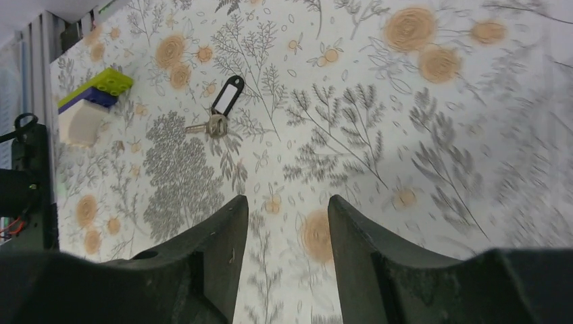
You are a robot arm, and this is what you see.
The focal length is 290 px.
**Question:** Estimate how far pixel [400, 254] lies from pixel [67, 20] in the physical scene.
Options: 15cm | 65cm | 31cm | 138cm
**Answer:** 65cm

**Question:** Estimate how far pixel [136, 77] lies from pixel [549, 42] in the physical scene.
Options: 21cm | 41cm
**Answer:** 41cm

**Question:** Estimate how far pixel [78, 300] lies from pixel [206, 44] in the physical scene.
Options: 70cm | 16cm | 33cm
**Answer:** 33cm

